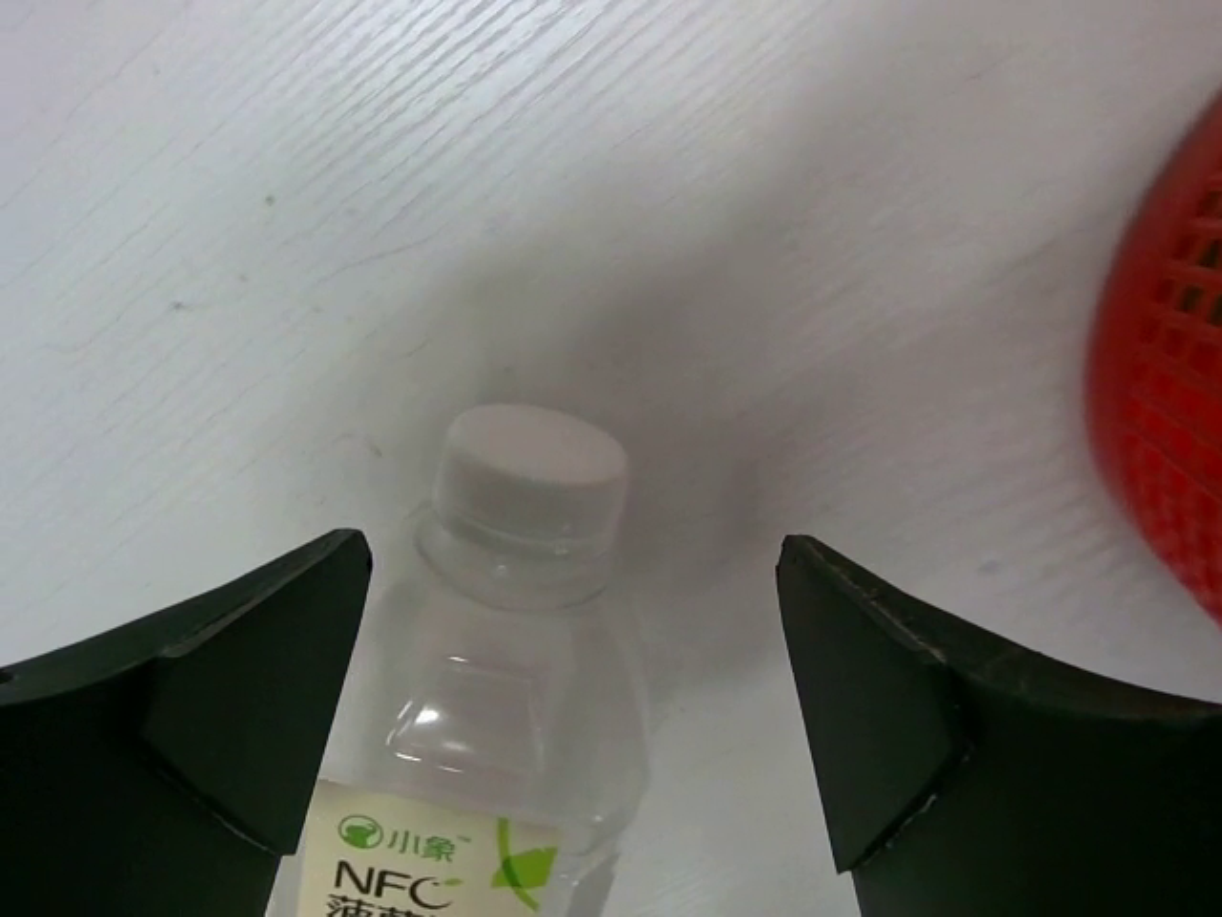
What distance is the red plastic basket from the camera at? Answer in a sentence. The camera is 0.169 meters from the red plastic basket.
